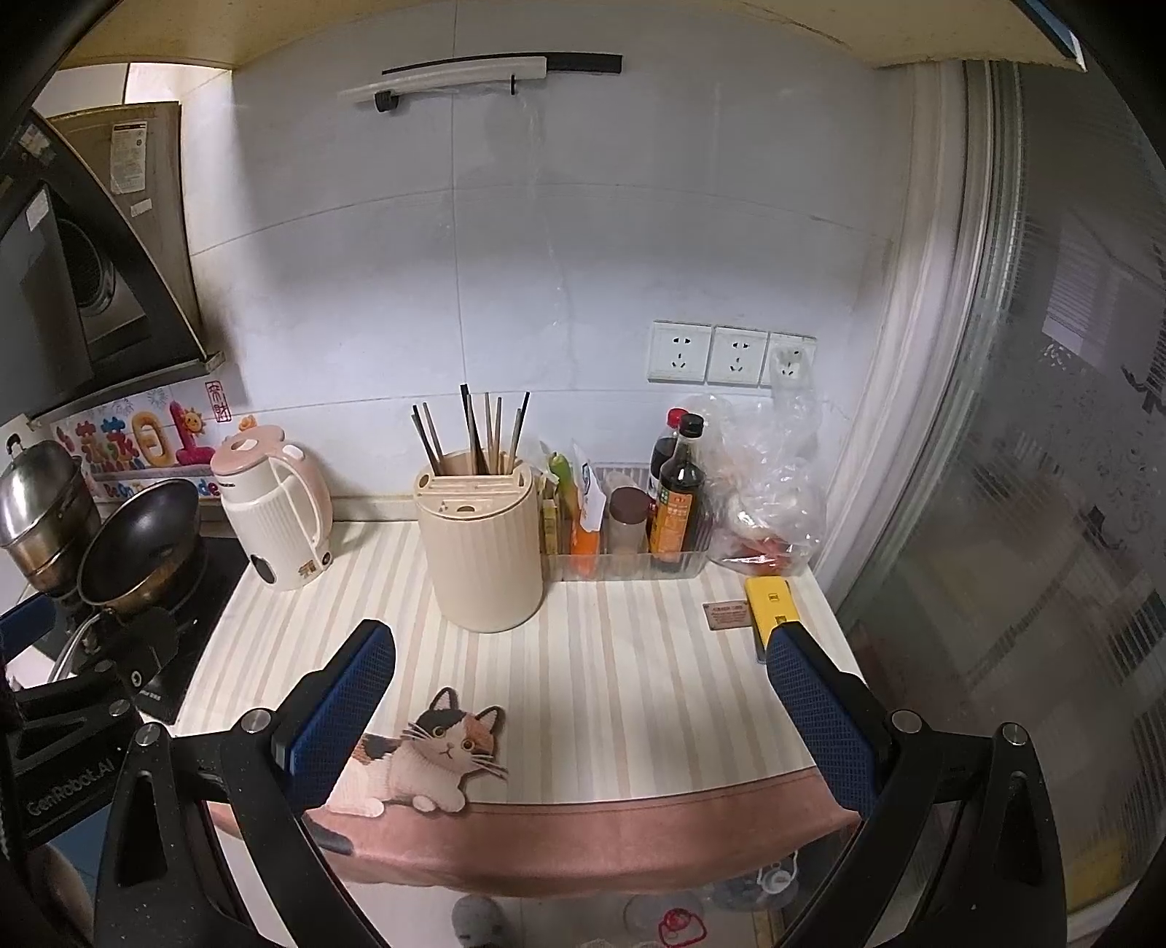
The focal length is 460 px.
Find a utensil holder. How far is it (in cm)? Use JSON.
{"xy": [480, 550], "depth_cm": 46.1}
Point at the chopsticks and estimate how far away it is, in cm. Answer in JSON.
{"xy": [474, 431], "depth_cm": 51.5}
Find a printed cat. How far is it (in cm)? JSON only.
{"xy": [427, 759], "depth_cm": 40.3}
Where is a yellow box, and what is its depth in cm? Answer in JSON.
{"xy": [770, 601], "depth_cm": 57.6}
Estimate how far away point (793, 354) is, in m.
0.557
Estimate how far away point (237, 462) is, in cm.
45.8
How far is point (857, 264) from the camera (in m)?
0.473
